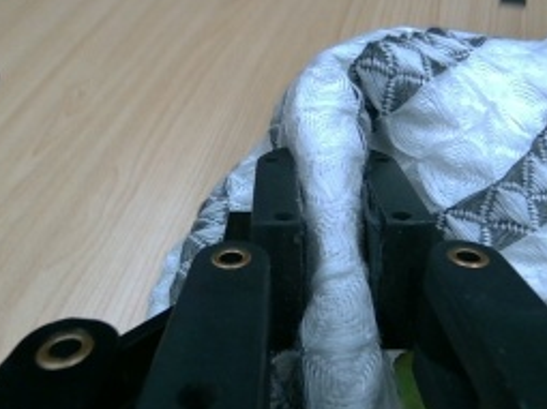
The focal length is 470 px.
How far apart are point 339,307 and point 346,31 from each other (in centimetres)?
34.1

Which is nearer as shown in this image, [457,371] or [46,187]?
[457,371]

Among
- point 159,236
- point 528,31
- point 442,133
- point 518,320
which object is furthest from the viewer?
point 528,31

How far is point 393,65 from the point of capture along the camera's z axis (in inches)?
4.87

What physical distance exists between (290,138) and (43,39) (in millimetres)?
369

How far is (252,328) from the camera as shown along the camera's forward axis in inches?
2.38

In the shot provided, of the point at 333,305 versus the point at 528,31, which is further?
the point at 528,31

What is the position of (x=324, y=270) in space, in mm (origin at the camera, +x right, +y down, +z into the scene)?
(10, 13, 89)

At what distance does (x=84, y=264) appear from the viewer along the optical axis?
0.881 ft

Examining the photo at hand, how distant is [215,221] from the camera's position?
128 millimetres

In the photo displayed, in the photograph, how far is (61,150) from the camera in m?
0.320

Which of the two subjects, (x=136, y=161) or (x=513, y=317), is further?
(x=136, y=161)

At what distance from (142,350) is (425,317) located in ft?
0.149

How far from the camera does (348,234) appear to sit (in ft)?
0.304

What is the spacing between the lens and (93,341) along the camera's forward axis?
6.3 centimetres

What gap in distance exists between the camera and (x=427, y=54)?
0.130m

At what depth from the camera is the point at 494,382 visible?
5.3 centimetres

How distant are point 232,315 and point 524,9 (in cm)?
42.9

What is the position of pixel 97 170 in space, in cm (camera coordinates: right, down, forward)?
(-11.5, -2.2, 30.9)

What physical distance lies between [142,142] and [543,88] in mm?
250

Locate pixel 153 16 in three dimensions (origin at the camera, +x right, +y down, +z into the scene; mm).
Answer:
(-104, -164, 407)

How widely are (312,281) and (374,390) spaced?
0.022 metres

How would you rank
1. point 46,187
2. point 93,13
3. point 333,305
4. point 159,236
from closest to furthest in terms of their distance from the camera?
point 333,305
point 159,236
point 46,187
point 93,13
